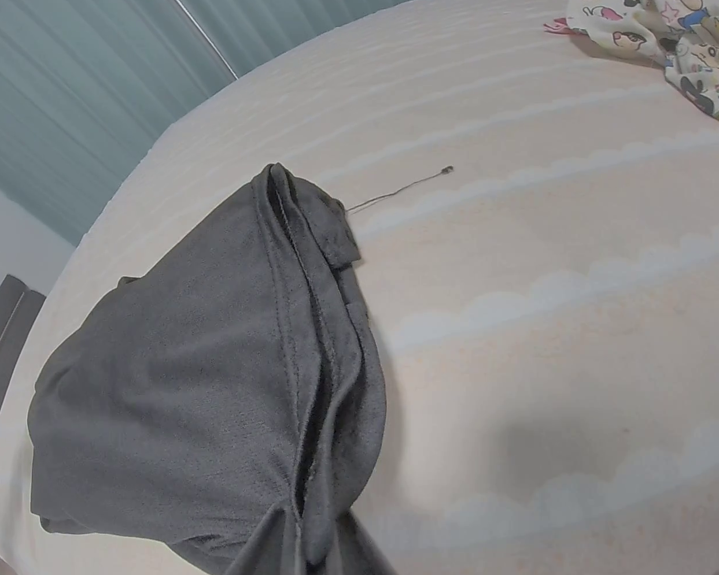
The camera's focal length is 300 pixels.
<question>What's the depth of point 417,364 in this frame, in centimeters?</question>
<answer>11.7</answer>
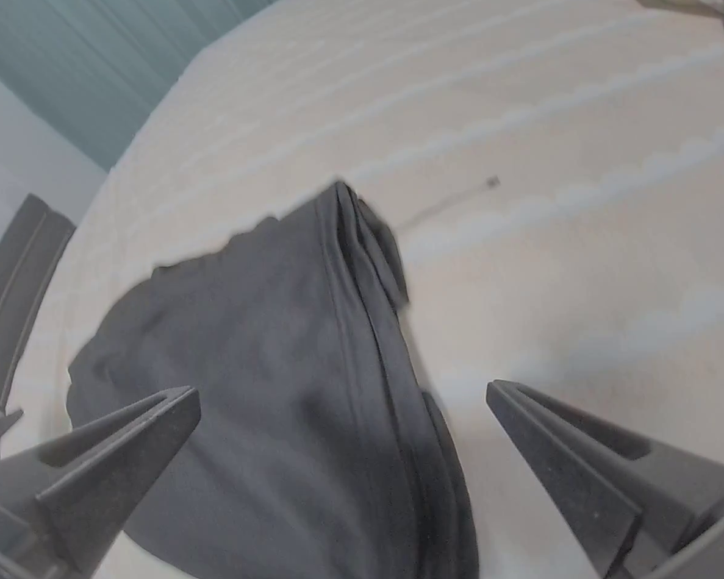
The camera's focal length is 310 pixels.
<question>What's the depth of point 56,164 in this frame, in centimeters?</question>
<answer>135.1</answer>
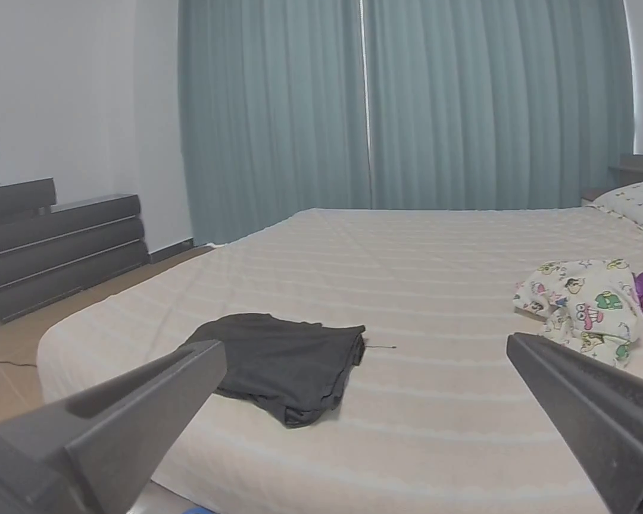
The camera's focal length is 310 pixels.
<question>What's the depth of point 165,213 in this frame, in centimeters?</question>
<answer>241.7</answer>
